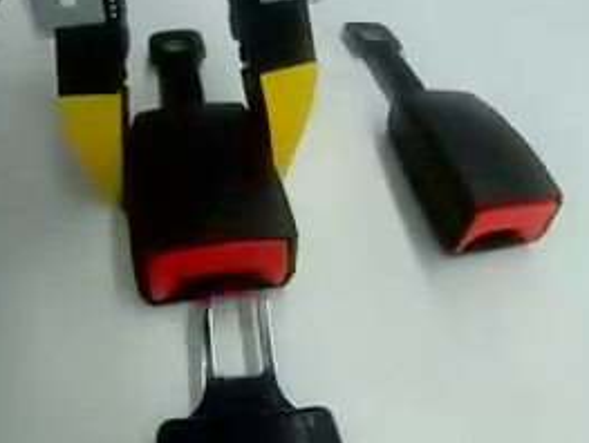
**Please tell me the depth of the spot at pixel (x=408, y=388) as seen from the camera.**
about 144 mm

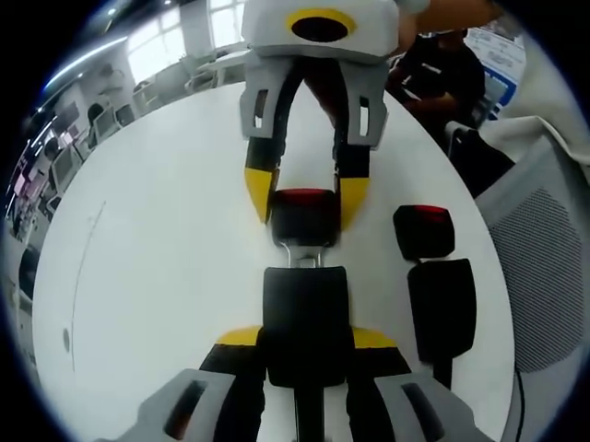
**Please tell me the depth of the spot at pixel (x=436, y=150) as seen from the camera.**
about 231 mm

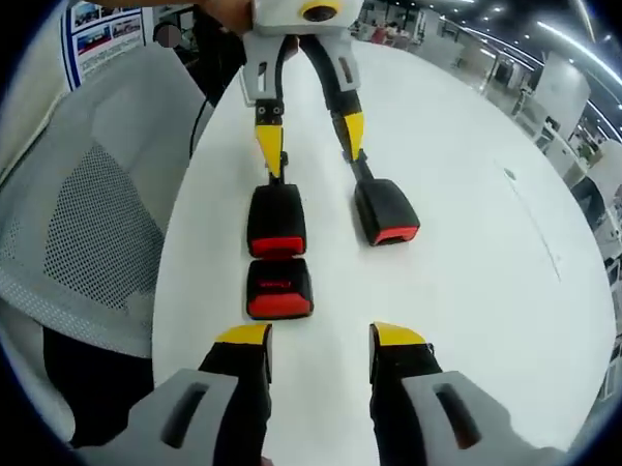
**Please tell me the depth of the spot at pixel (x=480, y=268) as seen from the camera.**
about 207 mm

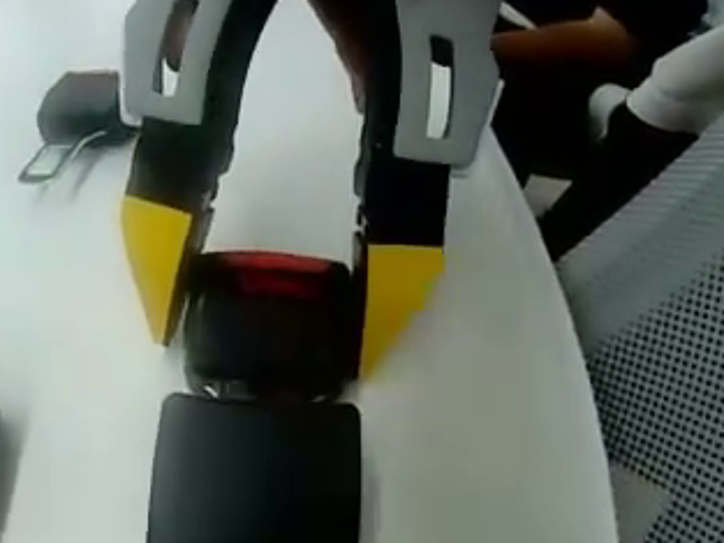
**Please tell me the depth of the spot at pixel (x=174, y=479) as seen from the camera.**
about 92 mm

